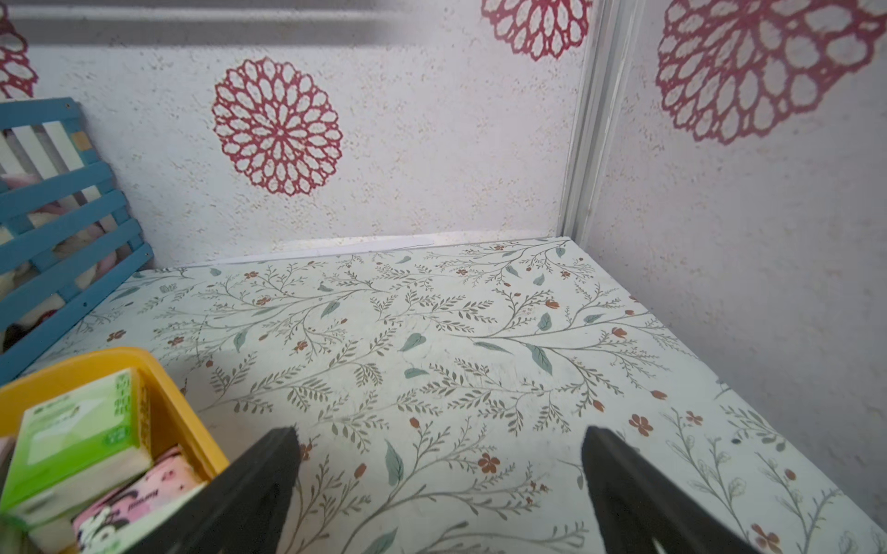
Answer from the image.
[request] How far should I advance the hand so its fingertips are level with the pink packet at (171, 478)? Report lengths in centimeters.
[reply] 5 cm.
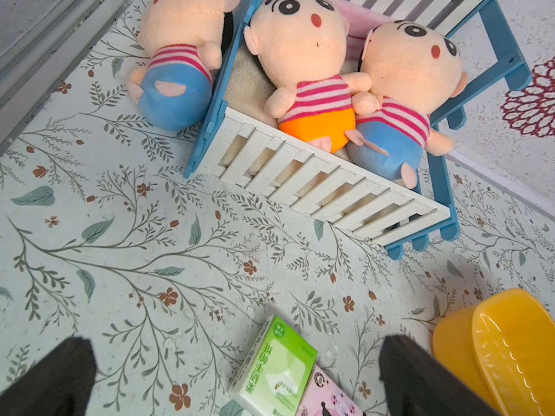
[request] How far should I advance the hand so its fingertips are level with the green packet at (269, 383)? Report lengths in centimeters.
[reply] 11 cm.
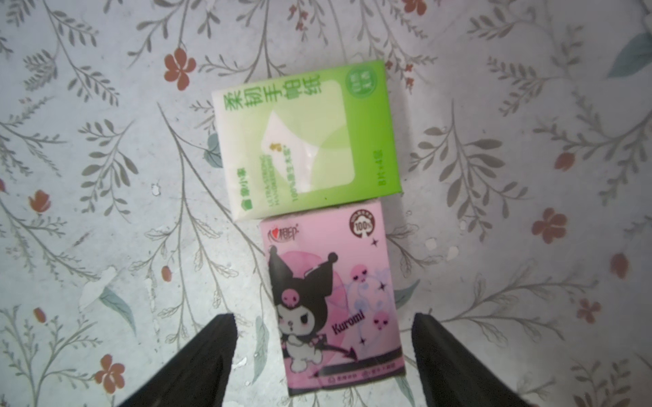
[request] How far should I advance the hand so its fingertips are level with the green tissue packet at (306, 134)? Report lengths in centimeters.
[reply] 3 cm.
